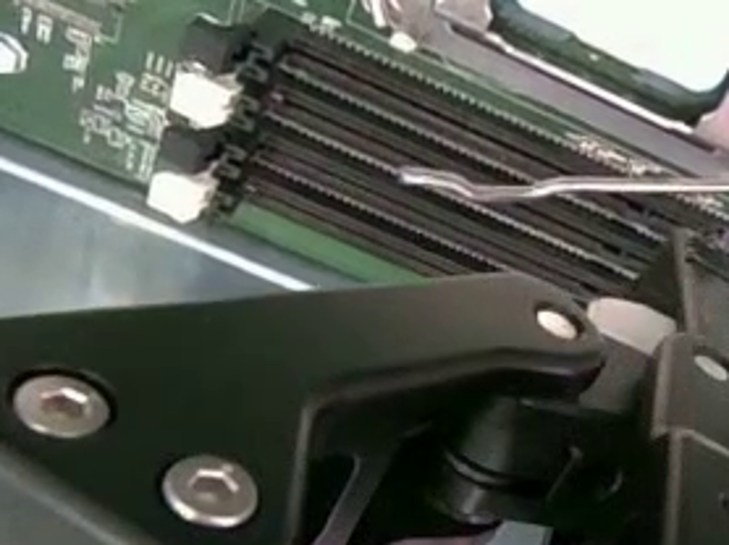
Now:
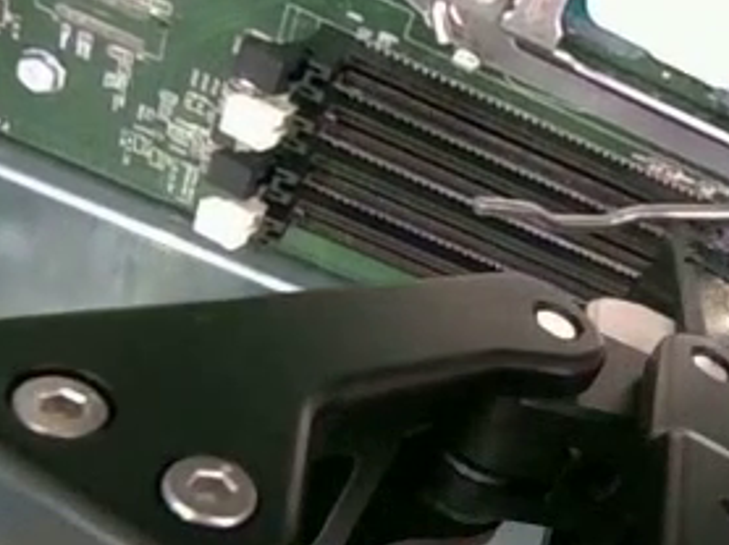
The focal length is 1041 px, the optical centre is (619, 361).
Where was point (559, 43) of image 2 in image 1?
[490, 26]
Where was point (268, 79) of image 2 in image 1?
[215, 60]
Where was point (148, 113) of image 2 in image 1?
[106, 94]
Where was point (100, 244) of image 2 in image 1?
[62, 220]
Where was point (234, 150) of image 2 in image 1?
[184, 127]
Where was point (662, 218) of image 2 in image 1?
[587, 191]
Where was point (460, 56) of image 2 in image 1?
[397, 39]
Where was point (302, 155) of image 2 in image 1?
[250, 133]
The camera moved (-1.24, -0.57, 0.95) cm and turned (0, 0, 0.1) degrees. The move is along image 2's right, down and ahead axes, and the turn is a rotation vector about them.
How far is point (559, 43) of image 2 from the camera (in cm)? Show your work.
Same point in image 1: (490, 26)
Lens distortion: small
Corrected for the turn = (490, 26) rotated by (0, 0, -0.1) degrees = (489, 26)
Disparity in x = 489 - 559 = -70 px
Pixels from centre = 489 - 619 = -130 px
Depth = (focal length × move right - pixels from centre × move ahead) / disparity = (1041 × (-1.24) - (-130) × 0.95) / (-70) = (-1290.84 - (-123.5)) / (-70) = -1167.34 / (-70) = 16.7 cm
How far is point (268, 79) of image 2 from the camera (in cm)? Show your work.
Same point in image 1: (215, 60)
Lens distortion: small
Corrected for the turn = (215, 60) rotated by (0, 0, -0.1) degrees = (214, 61)
Disparity in x = 214 - 268 = -54 px
Pixels from centre = 214 - 619 = -405 px
Depth = (focal length × move right - pixels from centre × move ahead) / disparity = (1041 × (-1.24) - (-405) × 0.95) / (-54) = (-1290.84 - (-384.75)) / (-54) = -906.09 / (-54) = 16.8 cm
